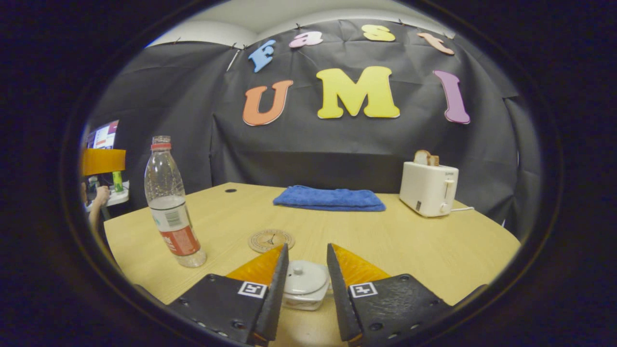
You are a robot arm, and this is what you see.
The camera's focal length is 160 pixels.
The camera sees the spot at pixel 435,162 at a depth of 379 mm.
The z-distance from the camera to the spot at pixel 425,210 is 344 mm.
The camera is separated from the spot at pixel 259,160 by 776 mm.
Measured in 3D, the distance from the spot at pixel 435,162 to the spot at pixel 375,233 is 331 mm.
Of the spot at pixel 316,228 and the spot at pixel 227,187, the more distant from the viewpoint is the spot at pixel 227,187.
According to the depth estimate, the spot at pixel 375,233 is 311 mm from the camera.
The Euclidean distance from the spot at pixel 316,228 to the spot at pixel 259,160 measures 564 mm.
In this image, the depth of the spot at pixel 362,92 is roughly 564 mm.
